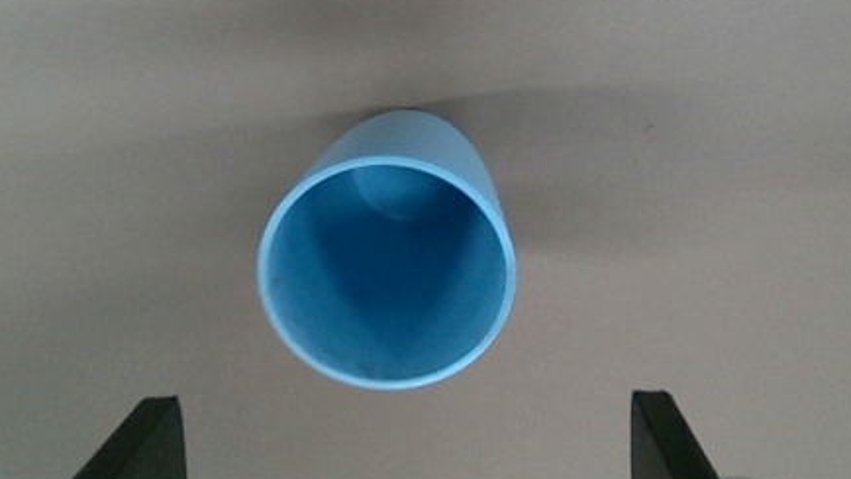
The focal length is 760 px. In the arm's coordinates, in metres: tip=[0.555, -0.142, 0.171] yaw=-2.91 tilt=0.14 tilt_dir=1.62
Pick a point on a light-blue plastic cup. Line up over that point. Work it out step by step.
Light-blue plastic cup: at (385, 260)
Spot straight below the gripper: (439, 162)
Gap right in the picture ≈ -0.022 m
Gap up in the picture ≈ -0.034 m
Picture right, in the arm's axes = (cos(yaw), sin(yaw)) = (cos(-2.91), sin(-2.91)) = (-0.973, -0.230)
Picture up, in the arm's axes = (-sin(yaw), cos(yaw)) = (0.230, -0.973)
Move = gap right · picture right + gap up · picture up = -0.022 · (-0.973, -0.230) + (-0.034) · (0.230, -0.973) = (0.014, 0.038) m
Goal = tip + move = (0.555, -0.142) + (0.014, 0.038) = (0.569, -0.104) m
Distance to move = √(0.014² + 0.038²) = 0.040 m
Lined up already (within 0.02 m)? 0.040 ≥ 0.02, so no
